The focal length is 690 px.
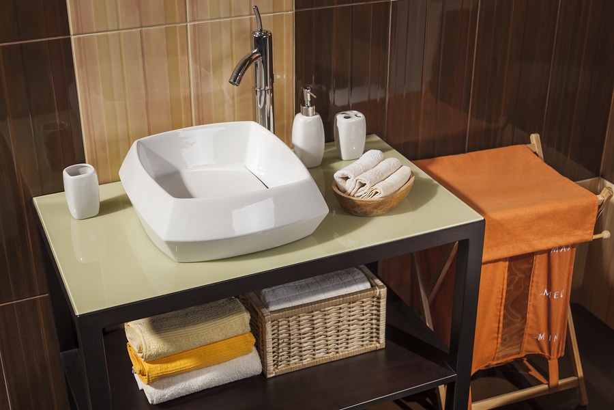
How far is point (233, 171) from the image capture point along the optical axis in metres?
1.66

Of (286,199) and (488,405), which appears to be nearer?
(286,199)

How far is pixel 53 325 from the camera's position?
1812mm

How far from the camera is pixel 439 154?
2068mm

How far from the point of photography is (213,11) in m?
1.62

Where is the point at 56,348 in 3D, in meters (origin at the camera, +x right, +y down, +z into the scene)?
(-0.67, 0.38, 1.85)

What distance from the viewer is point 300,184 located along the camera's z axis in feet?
4.55

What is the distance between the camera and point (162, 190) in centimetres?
136

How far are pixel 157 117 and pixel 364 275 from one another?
0.63 m

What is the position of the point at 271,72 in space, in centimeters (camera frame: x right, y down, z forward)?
(-8, -31, 165)

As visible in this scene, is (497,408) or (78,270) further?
(497,408)

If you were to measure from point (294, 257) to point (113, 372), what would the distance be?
0.58 m

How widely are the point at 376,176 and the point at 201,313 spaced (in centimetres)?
49

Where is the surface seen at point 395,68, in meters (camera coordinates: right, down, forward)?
(0.24, -0.37, 1.88)

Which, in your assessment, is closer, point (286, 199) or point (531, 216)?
point (286, 199)

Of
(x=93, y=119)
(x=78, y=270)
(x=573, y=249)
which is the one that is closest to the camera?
(x=78, y=270)

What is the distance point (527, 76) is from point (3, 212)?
4.83 ft

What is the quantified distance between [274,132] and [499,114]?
2.35ft

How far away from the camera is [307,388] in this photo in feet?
5.24

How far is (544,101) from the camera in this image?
2109 mm

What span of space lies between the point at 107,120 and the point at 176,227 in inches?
18.1

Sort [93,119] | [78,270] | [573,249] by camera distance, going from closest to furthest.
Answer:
1. [78,270]
2. [93,119]
3. [573,249]

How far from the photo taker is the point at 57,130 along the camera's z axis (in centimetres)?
160
